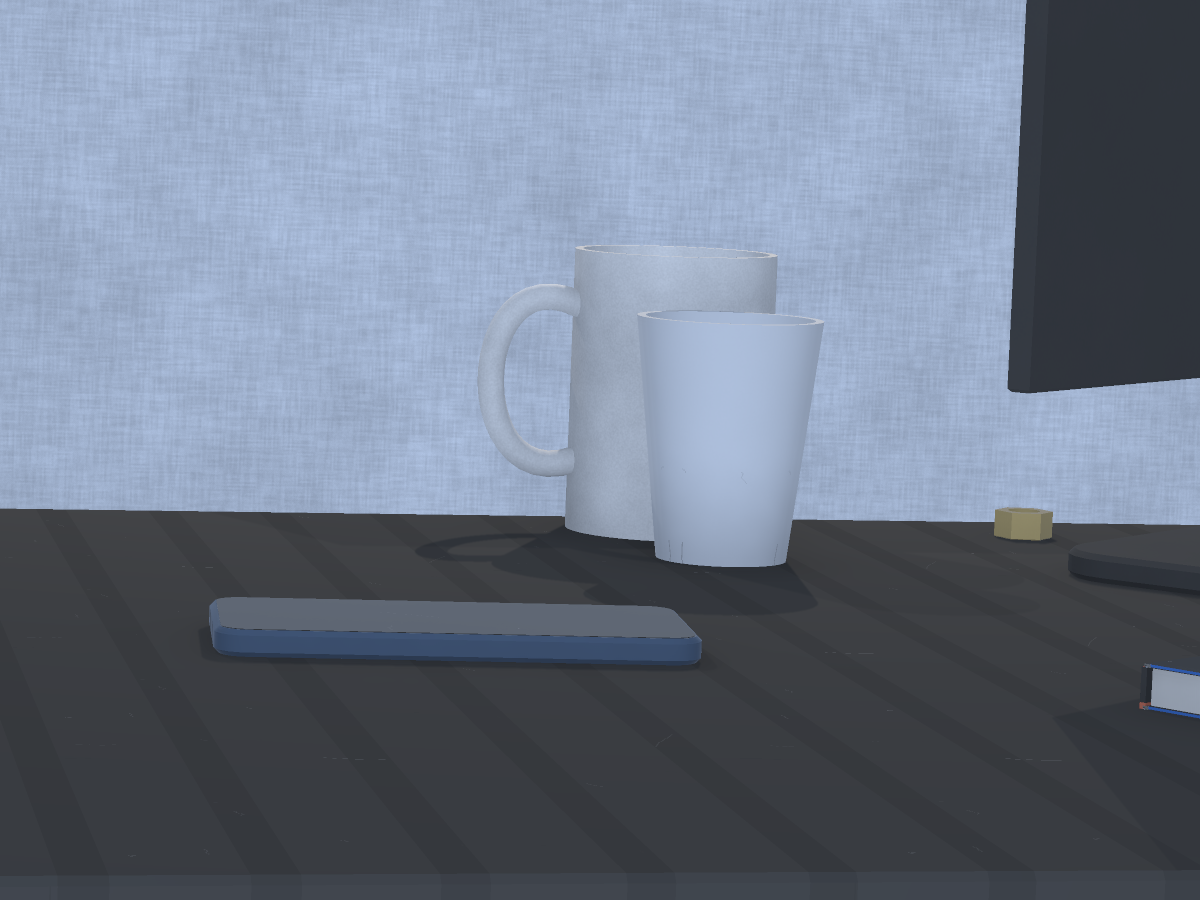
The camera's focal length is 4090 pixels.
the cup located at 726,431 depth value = 1.44 m.
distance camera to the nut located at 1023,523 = 1.56 m.
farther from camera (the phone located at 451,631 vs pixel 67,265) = Pixel 67,265.
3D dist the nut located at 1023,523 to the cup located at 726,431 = 0.17 m.
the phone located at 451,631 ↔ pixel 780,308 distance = 0.75 m.
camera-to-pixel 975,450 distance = 1.97 m.
